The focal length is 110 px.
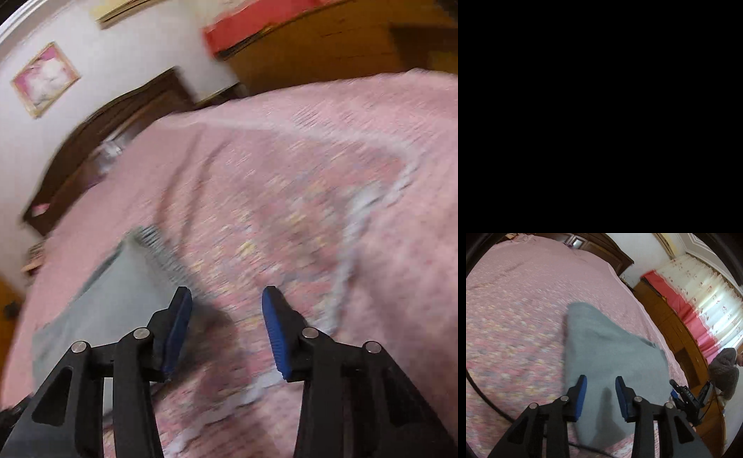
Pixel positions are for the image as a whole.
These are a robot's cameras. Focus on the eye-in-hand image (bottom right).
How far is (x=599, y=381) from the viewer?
0.483 ft

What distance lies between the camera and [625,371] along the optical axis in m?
0.184

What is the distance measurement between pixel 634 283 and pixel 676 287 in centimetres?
93.7

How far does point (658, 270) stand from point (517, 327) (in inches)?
102.11

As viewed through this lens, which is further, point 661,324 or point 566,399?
point 661,324

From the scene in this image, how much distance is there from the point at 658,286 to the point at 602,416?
7.505 ft

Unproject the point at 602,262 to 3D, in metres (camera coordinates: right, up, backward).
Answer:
(0.030, 1.258, -1.146)

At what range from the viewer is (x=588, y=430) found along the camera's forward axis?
0.102m

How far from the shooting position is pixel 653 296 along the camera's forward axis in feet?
5.345

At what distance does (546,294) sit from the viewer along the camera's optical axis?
19.6 cm

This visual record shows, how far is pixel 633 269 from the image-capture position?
1628 millimetres

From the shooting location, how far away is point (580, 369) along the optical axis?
143 millimetres

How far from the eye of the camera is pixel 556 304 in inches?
7.75

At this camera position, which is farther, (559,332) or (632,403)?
(559,332)

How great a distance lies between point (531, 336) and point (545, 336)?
2.1cm

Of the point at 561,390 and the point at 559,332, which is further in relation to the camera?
the point at 559,332

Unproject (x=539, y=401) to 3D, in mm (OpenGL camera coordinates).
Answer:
(-67, -56, -95)
